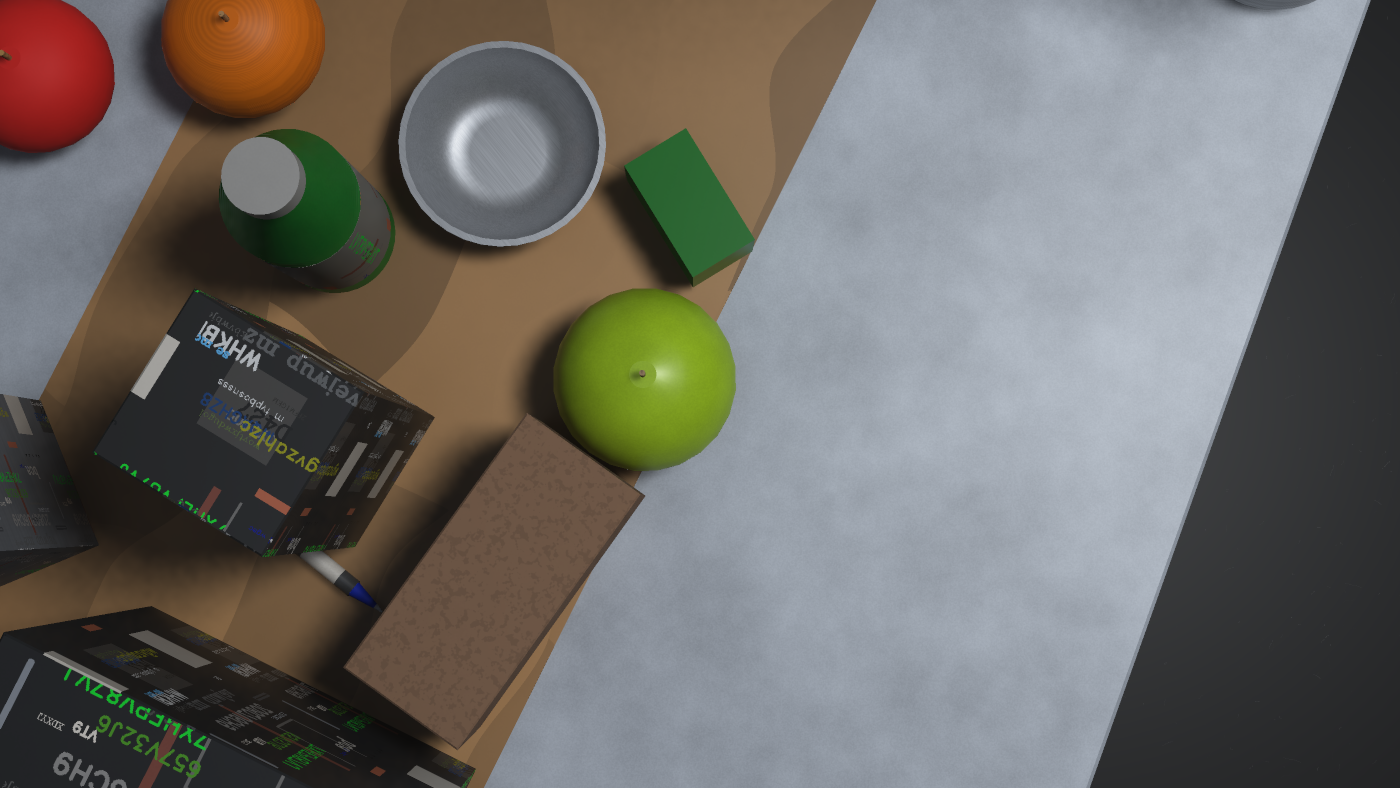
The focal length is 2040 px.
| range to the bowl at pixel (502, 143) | 945 millimetres |
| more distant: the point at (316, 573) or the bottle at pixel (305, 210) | the point at (316, 573) |
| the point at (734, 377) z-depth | 898 millimetres |
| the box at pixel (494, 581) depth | 847 millimetres |
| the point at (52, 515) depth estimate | 887 millimetres |
